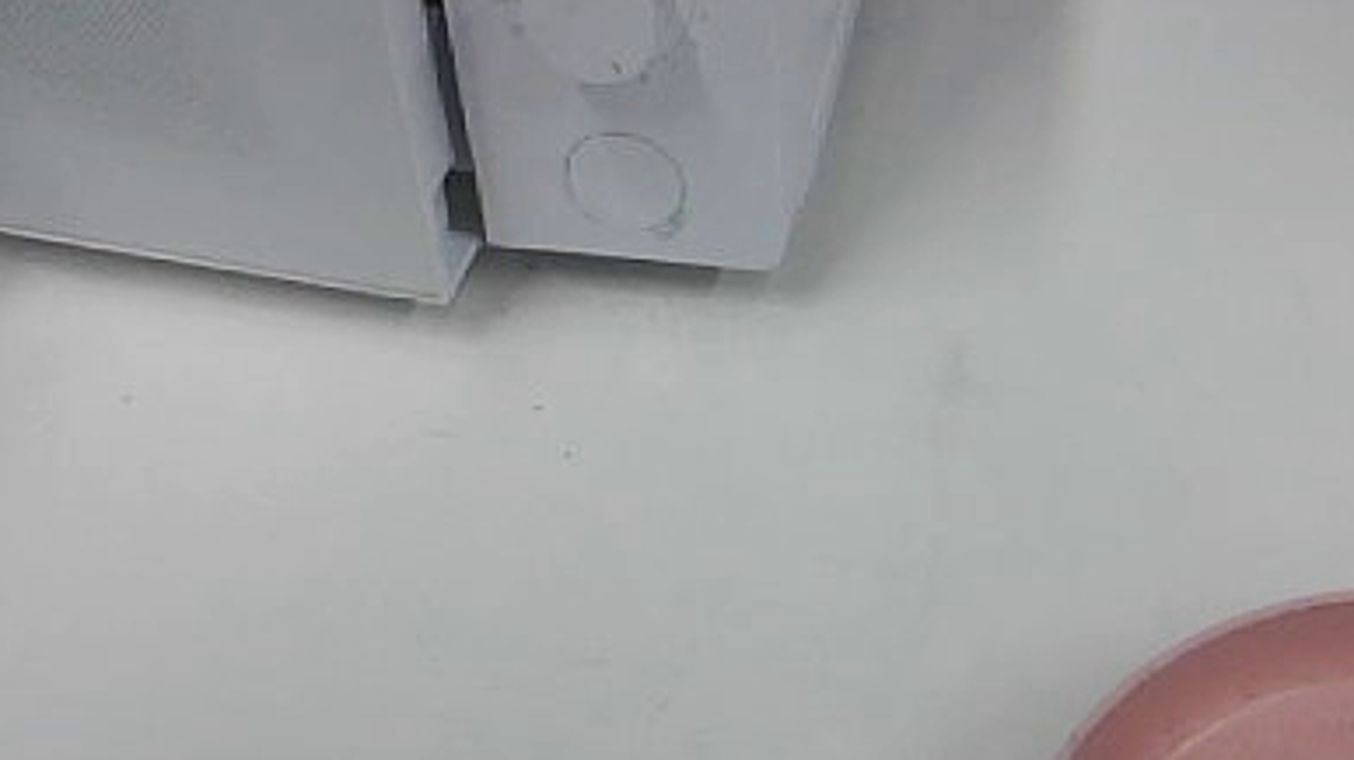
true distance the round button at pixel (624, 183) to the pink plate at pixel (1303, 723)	9 inches
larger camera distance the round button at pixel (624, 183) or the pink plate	the round button
